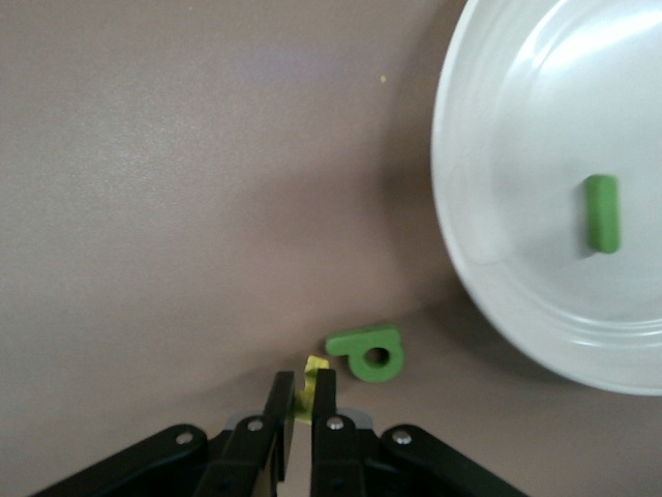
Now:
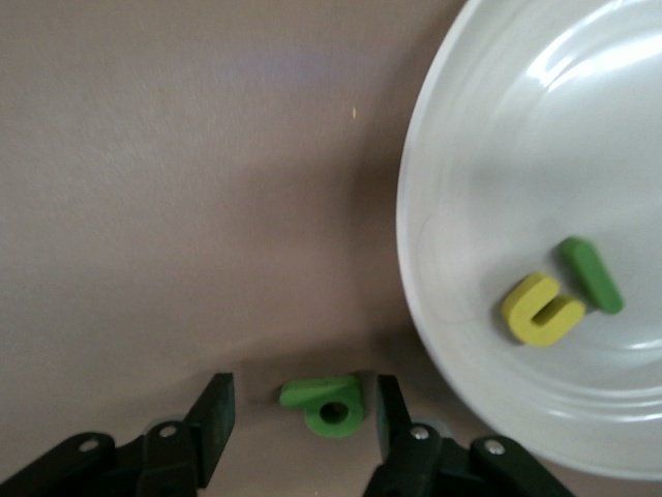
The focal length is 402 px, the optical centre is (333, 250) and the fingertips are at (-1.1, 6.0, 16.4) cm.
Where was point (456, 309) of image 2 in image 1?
[488, 255]
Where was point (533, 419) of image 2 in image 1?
[558, 348]
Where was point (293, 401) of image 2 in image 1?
[338, 349]
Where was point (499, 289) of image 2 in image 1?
[523, 239]
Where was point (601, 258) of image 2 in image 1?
[617, 194]
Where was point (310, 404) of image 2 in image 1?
[354, 351]
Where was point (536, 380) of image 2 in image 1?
[558, 316]
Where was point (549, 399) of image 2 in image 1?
[571, 331]
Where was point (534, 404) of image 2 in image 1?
[558, 335]
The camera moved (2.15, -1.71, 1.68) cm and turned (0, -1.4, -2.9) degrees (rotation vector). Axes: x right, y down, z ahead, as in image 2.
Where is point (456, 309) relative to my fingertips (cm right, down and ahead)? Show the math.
Same point in image 1: (488, 255)
Lens distortion: small
Corrected for the turn = (488, 255) rotated by (0, 1.4, 2.9) degrees = (499, 263)
Disparity in y = 263 - 309 = -46 px
Pixels from centre = 263 - 250 = 13 px
Depth = (focal length * move down - pixels from centre * move ahead) / disparity = (402 * (-1.71) - 13 * 1.68) / (-46) = (-687.42 - 21.84) / (-46) = -709.26 / (-46) = 15.4 cm
Right of the camera = (x - centre x) * depth / focal length = (456 - 333) * 15.4 / 402 = 4.7 cm
Down from the camera = (y - centre y) * depth / focal length = (309 - 250) * 15.4 / 402 = 2.3 cm
From the fingertips = (right, down, depth) - fingertips = (4.7, 2.3, 15.4) - (-1.1, 6.0, 16.4) = (5.8, -3.7, -1.0) cm
Is that point where the fingertips would close? no
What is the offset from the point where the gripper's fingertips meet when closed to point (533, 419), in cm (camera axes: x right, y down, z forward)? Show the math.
Same point in image 1: (558, 348)
Lens distortion: small
Corrected for the turn = (558, 348) rotated by (0, 1.4, 2.9) degrees = (566, 361)
Disparity in y = 361 - 419 = -58 px
Pixels from centre = 361 - 250 = 111 px
Depth = (focal length * move down - pixels from centre * move ahead) / disparity = (402 * (-1.71) - 111 * 1.68) / (-58) = (-687.42 - 186.48) / (-58) = -873.9 / (-58) = 15.1 cm
Right of the camera: about 7.6 cm
Down from the camera: about 6.5 cm
From the fingertips = (right, down, depth) - fingertips = (7.6, 6.5, 15.1) - (-1.1, 6.0, 16.4) = (8.7, 0.5, -1.3) cm
Is that point where the fingertips would close? no
